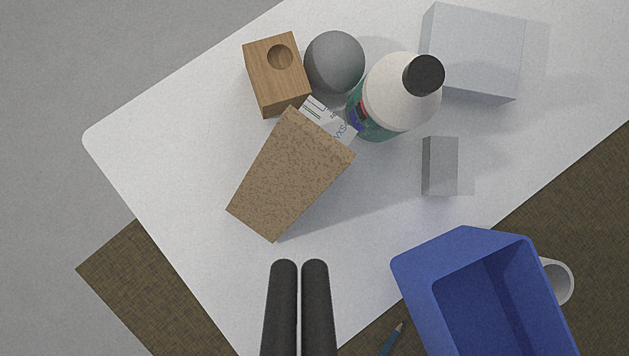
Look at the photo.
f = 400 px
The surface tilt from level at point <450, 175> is 0°.
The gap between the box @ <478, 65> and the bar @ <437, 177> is 50 millimetres.
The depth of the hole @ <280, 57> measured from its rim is 10 millimetres.
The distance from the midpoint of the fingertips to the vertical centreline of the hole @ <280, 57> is 157 millimetres.
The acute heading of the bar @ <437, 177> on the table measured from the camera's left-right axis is 88°.
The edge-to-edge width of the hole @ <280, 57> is 26 millimetres.
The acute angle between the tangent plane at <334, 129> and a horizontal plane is 0°.
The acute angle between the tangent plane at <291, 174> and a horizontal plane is 57°.
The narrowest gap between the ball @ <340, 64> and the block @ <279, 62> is 6 millimetres.
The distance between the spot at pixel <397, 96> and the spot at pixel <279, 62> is 134 millimetres.
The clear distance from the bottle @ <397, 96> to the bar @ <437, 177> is 32 millimetres.
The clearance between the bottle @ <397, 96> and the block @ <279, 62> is 43 millimetres.
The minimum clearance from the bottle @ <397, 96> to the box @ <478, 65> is 22 millimetres.
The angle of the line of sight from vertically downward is 7°.
